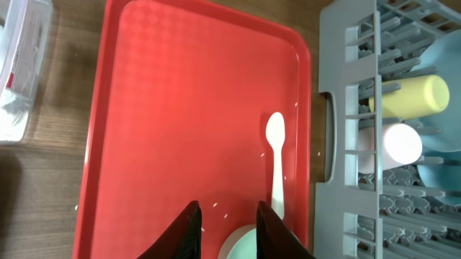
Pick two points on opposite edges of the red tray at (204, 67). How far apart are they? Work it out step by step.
Physical span: about 29.8 cm
Edge pixels: (89, 128), (309, 132)
Span in pixels = sqrt((309 - 89)^2 + (132 - 128)^2) = 220 px
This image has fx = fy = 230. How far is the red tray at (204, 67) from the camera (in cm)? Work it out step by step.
Distance = focal length * physical span / span in pixels = 230 * 29.8 / 220 = 31.2 cm
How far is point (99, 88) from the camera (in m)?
0.258
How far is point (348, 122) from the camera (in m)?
0.345
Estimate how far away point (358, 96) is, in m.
0.346
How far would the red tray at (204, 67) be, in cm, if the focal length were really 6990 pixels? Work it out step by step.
Distance = focal length * physical span / span in pixels = 6990 * 29.8 / 220 = 946.8 cm
